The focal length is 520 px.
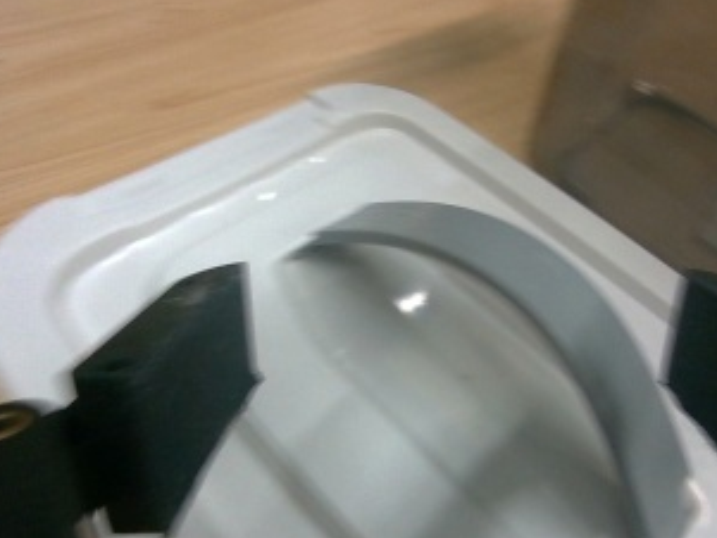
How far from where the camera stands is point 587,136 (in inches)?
9.00

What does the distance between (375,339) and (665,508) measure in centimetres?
8.6

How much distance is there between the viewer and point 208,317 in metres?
0.08

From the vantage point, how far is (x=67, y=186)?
0.18 m

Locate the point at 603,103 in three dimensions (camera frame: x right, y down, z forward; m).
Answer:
(0.123, -0.083, 0.248)

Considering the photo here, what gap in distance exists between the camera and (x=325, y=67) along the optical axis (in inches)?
9.36

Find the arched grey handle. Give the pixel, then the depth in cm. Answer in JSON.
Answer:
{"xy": [551, 313], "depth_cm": 10.5}

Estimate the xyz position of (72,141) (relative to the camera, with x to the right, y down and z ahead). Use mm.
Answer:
(-100, -45, 193)

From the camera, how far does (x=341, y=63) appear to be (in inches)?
9.53

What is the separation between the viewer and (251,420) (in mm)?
136

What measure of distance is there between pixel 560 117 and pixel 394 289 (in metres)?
0.13

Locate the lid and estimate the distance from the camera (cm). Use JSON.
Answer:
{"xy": [86, 229], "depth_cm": 16.2}

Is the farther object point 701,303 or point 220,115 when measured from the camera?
point 220,115

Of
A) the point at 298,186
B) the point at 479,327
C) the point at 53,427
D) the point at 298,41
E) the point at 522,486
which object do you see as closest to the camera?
the point at 53,427

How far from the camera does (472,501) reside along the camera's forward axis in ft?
0.42

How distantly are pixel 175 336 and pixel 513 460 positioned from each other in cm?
10.0

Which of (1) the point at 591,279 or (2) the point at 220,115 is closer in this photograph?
(1) the point at 591,279

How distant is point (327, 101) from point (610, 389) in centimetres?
15.4

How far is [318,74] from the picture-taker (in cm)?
23.4
